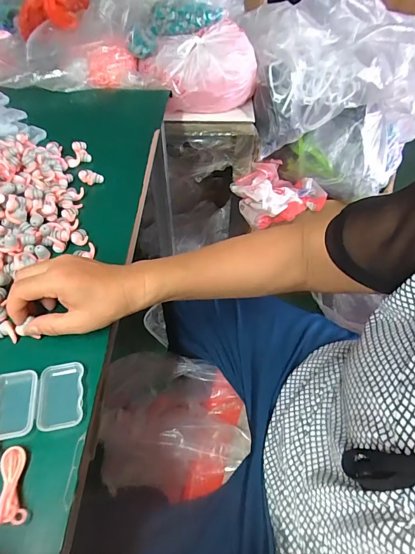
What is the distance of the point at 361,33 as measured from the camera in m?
0.828

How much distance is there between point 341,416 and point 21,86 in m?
0.757

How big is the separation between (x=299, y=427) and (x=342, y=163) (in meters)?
0.703

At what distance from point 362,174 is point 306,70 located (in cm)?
27.6

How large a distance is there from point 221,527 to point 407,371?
27.3 cm

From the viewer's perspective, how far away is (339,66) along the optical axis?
758 mm

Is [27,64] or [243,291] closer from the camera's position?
[243,291]

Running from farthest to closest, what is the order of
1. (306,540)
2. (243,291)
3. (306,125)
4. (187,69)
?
1. (306,125)
2. (187,69)
3. (243,291)
4. (306,540)

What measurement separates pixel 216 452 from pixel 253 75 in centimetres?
71.2

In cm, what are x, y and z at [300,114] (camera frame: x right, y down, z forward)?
(20.6, -35.9, 79.0)

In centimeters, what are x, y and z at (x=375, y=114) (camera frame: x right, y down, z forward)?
(40.7, -39.3, 86.7)

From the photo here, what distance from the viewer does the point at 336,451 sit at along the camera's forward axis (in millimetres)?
299

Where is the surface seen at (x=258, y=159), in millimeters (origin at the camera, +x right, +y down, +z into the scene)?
(116, -269, 821)

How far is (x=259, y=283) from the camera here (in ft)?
1.267

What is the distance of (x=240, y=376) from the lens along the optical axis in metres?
0.511

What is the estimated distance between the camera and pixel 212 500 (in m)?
0.420

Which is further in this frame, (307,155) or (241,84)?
(307,155)

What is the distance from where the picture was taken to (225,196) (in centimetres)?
134.8

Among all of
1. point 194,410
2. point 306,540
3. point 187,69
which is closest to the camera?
point 306,540

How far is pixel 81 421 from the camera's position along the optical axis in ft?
0.993

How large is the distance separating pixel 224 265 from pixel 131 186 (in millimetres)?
278

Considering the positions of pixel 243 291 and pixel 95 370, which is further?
pixel 243 291

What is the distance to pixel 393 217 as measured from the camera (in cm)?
29.2
